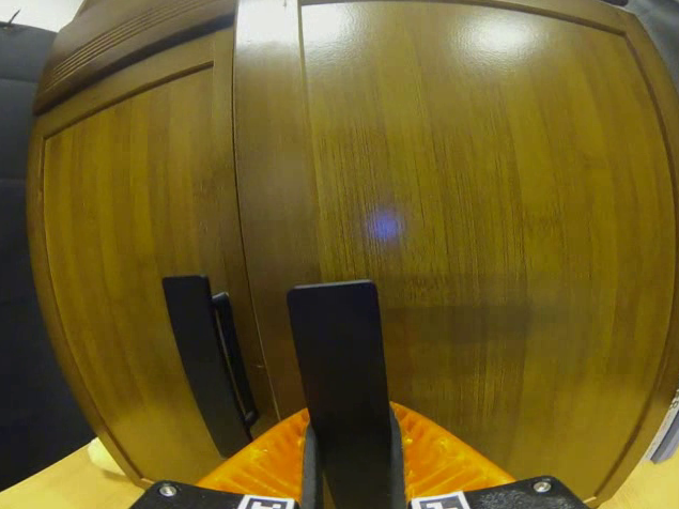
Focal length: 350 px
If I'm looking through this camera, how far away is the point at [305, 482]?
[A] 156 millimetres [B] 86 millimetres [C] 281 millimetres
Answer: [B]
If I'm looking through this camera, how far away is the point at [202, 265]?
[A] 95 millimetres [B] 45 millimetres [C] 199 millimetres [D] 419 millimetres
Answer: [C]
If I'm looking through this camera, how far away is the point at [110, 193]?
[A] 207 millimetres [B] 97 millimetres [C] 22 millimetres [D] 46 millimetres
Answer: [A]
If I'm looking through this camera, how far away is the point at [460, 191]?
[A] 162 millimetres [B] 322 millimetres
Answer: [A]
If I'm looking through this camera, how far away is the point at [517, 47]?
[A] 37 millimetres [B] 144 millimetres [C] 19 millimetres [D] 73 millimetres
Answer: [B]
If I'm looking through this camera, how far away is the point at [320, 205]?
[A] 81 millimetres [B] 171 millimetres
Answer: [B]
